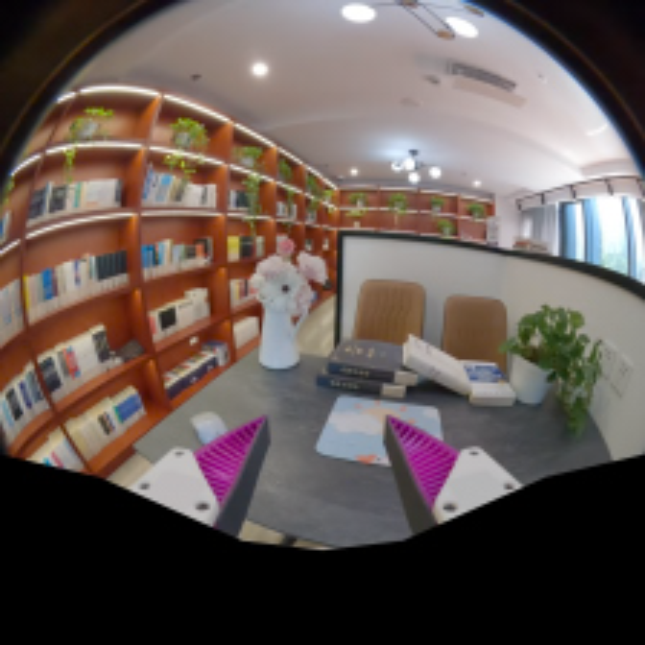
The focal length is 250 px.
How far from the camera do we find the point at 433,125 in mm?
1578

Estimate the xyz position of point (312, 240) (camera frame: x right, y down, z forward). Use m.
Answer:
(-0.183, -1.352, 4.039)

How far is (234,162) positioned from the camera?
69.80 inches

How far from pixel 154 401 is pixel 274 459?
5.128 ft

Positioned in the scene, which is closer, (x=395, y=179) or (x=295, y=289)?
(x=295, y=289)

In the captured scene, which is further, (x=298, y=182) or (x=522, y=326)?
(x=298, y=182)

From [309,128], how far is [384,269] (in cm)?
174.1

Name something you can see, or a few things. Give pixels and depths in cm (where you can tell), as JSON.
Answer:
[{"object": "grey table", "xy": [323, 496], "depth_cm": 33.3}, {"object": "potted plant", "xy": [560, 358]}, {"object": "open book", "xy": [456, 370], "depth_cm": 62.2}]

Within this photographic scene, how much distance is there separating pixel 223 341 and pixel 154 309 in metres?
0.731

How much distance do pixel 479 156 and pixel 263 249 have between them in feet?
9.177

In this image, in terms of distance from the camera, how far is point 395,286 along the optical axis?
4.823ft

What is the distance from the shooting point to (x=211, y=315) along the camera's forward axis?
6.500 feet

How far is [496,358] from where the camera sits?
111.1 cm

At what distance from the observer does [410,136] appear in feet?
6.449

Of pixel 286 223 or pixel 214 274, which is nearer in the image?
pixel 214 274

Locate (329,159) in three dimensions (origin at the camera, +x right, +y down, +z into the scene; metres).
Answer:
(0.090, -2.321, 3.071)

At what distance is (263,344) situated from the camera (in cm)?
74.5

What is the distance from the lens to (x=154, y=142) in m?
0.930
